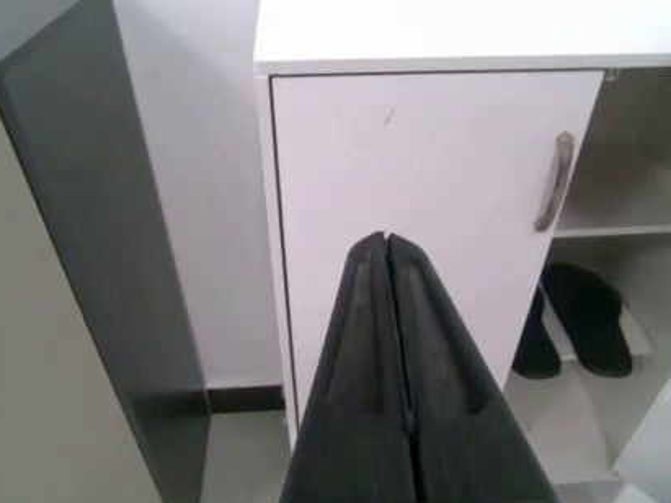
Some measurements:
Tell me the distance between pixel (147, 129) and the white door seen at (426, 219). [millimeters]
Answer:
The distance is about 420 mm.
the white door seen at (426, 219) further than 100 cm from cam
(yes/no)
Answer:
no
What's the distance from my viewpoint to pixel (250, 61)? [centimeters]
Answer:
65.0 cm or so.
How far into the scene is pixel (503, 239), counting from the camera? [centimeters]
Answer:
Around 48.5 cm.
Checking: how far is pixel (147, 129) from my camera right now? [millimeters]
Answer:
The camera is 700 mm from pixel (147, 129).
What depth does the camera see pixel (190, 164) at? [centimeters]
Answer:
Roughly 73.2 cm from the viewpoint.
